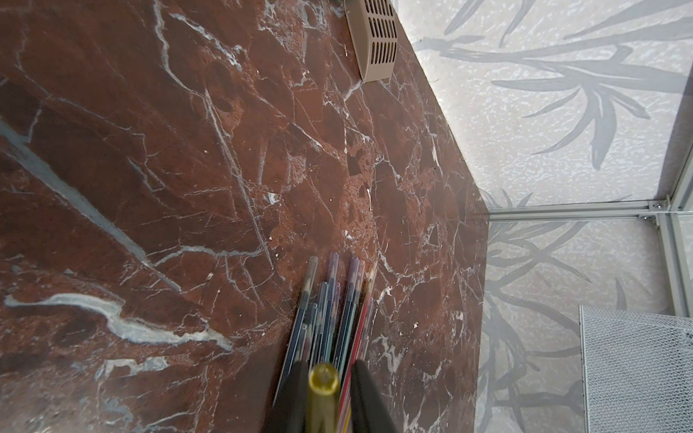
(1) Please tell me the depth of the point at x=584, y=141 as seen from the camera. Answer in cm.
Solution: 63.2cm, roughly.
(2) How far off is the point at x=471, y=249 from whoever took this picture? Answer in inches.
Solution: About 28.5in.
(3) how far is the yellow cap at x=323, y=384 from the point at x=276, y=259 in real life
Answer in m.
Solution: 0.169m or so.
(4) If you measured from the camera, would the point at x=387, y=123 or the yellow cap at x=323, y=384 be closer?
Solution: Going with the yellow cap at x=323, y=384.
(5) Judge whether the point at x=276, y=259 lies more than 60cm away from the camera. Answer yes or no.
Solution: No.
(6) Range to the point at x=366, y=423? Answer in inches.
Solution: It's 2.7in away.
